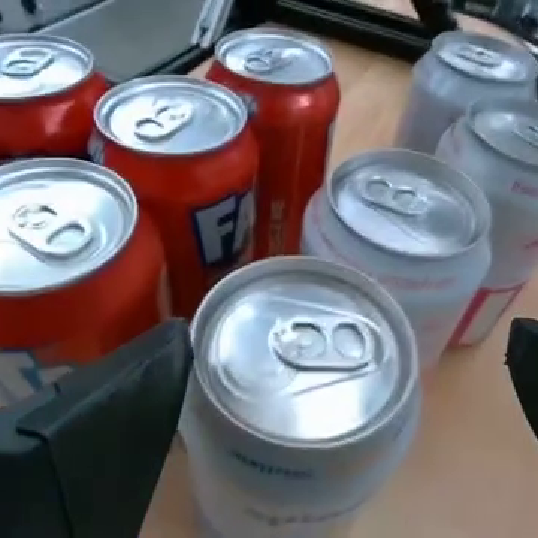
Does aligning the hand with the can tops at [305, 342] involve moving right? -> No.
